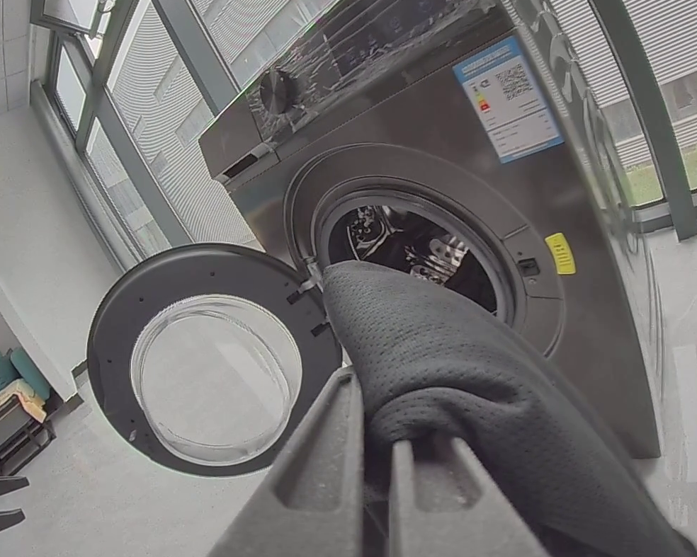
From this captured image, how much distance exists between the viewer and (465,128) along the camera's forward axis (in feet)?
1.089

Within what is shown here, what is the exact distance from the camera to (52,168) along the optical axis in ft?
10.523

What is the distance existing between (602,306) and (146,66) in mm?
2510

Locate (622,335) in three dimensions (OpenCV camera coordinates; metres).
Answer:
(0.323, 0.086, 0.385)

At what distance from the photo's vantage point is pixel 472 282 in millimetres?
652

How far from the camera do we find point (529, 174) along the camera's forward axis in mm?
326

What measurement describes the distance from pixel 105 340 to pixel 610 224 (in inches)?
29.14

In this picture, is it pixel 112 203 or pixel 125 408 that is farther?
pixel 112 203

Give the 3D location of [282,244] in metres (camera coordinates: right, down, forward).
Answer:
(-0.122, -0.060, 0.678)

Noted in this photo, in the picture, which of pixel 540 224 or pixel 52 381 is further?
pixel 52 381

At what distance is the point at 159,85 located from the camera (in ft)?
6.222

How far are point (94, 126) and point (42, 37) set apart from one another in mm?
1009

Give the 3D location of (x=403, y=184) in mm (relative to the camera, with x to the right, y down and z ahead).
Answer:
(68, -114, 439)

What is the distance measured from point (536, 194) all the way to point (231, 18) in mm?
1589

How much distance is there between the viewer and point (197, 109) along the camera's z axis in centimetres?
179.5

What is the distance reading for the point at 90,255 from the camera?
3.488 m

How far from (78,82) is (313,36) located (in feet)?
11.452

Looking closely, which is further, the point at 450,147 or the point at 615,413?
the point at 615,413

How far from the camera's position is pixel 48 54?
101.07 inches

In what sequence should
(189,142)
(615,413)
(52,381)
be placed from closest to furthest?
(615,413), (189,142), (52,381)

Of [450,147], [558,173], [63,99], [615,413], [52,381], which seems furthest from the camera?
[63,99]

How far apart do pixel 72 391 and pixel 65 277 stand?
1.283 m

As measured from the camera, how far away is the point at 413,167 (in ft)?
1.339
